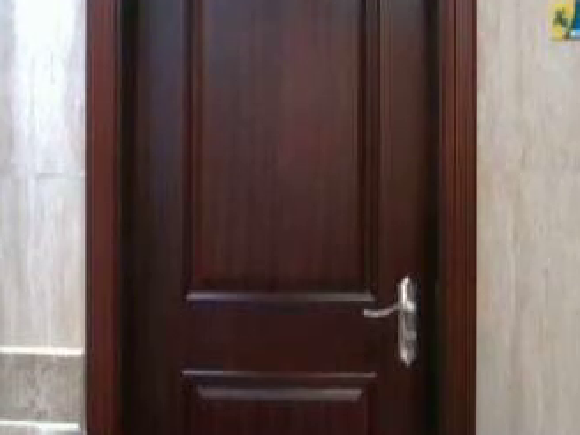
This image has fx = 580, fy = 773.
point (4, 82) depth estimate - 128 cm.
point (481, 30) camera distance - 129 cm.
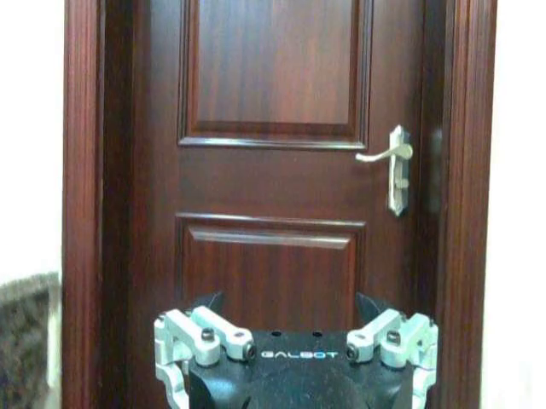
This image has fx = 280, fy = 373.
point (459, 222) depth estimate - 51 cm.
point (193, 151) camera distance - 67 cm.
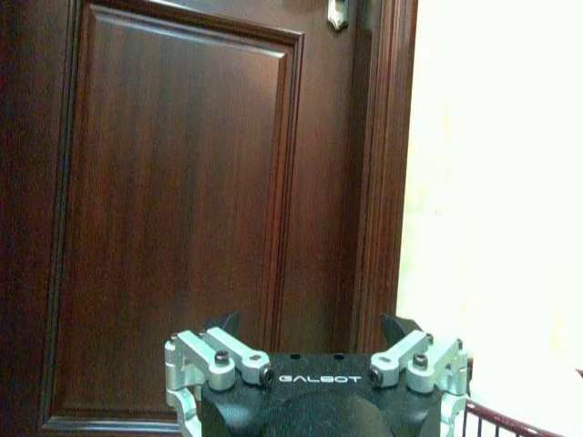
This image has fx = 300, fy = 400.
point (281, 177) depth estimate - 62 cm.
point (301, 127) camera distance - 63 cm.
